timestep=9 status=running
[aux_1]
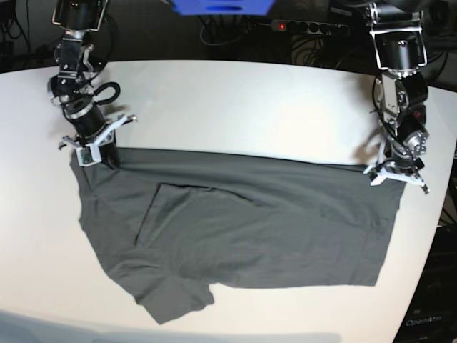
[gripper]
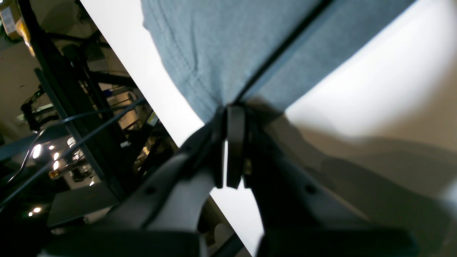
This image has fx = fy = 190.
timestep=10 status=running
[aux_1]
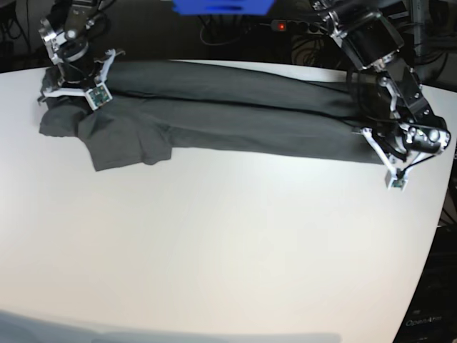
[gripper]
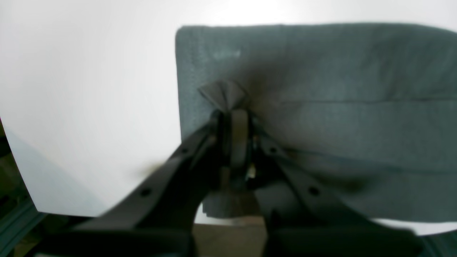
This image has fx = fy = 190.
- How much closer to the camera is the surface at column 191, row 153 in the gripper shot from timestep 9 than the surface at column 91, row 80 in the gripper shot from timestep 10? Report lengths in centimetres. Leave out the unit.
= 8.1
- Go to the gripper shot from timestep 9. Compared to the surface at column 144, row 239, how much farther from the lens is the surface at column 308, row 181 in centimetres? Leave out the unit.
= 2.4
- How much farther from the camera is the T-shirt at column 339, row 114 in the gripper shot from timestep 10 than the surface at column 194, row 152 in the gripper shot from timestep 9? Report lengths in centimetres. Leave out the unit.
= 5.6
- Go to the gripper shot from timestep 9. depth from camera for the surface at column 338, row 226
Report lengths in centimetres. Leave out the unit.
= 5.2
